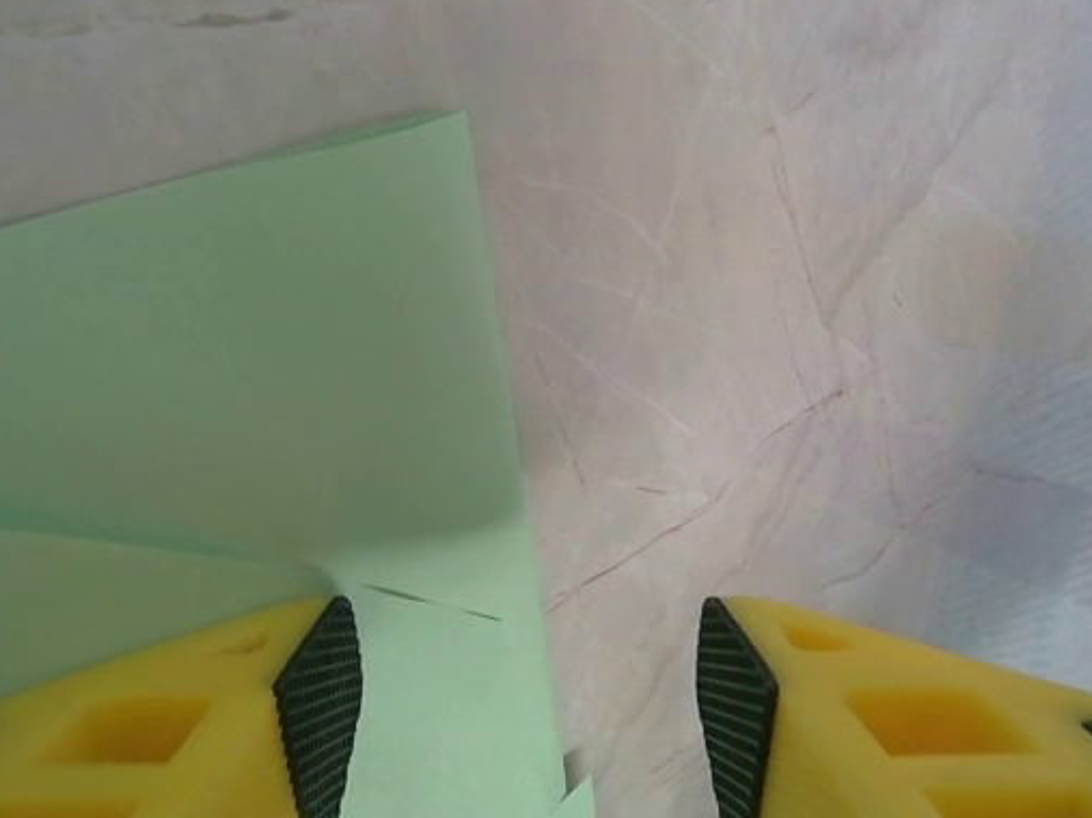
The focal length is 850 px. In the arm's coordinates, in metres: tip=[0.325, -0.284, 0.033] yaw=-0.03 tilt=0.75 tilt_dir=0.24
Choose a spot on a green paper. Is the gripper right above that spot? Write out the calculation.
Green paper: at (238, 361)
Going straight down, the gripper lands at: (443, 585)
Error right in the picture ≈ -0.023 m
Error up in the picture ≈ 0.033 m
Picture right, in the arm's axes = (cos(yaw), sin(yaw)) = (cos(-0.03), sin(-0.03)) = (1.000, -0.030)
Picture up, in the arm's axes = (-sin(yaw), cos(yaw)) = (0.030, 1.000)
Move = error right · picture right + error up · picture up = -0.023 · (1.000, -0.030) + 0.033 · (0.030, 1.000) = (-0.022, 0.034) m
Goal = tip + move = (0.325, -0.284) + (-0.022, 0.034) = (0.303, -0.250) m
Length of the move = √((-0.022)² + 0.034²) = 0.040 m
Lined up (within 0.02 m)? 0.040 ≥ 0.02, so no
